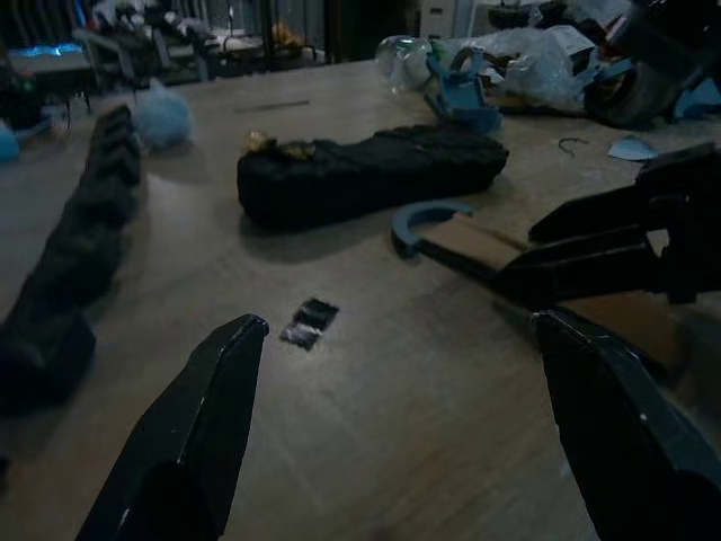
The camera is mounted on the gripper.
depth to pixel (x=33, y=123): 44 centimeters.
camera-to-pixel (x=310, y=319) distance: 21 centimeters.
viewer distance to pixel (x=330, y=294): 23 centimeters.
